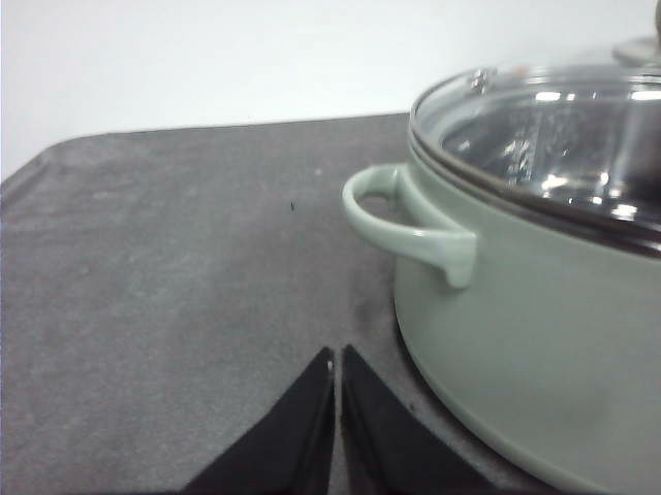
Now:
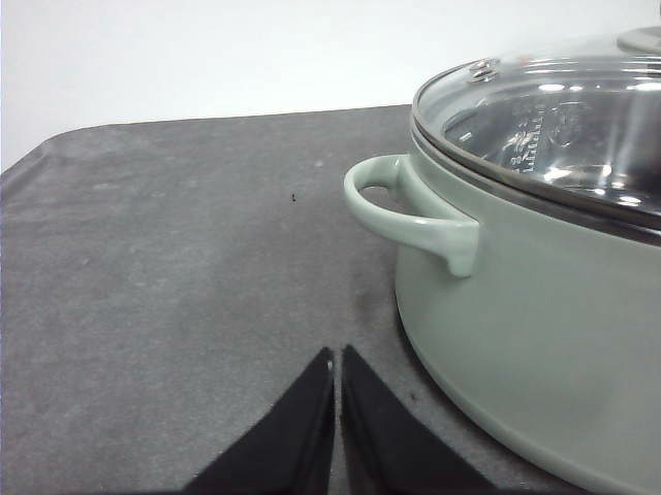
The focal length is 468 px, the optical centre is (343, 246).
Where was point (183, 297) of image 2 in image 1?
[182, 307]
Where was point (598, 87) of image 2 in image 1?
[594, 96]
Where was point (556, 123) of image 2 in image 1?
[553, 131]
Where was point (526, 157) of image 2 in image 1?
[523, 165]
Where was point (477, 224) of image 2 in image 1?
[475, 235]
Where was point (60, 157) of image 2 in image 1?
[60, 165]
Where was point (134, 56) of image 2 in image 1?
[134, 65]
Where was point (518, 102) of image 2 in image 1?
[515, 111]
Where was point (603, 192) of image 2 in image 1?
[600, 201]
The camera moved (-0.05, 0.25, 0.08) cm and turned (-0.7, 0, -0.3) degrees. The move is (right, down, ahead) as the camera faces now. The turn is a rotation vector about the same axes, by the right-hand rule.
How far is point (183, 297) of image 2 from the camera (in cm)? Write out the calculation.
In image 1: (182, 307)
Lens distortion: small
With the camera's turn undone = (182, 307) rotated by (0.7, 0, 0.3) degrees = (182, 300)
Disparity in y = 300 − 297 = 3 px, too small to triangulate
Depth ≈ 34.7 cm
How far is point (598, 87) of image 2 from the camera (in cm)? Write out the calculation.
In image 1: (594, 96)
Lens distortion: small
With the camera's turn undone = (594, 96) rotated by (0.7, 0, 0.3) degrees = (596, 91)
Disparity in y = 91 − 87 = 4 px, too small to triangulate
Depth ≈ 31.4 cm
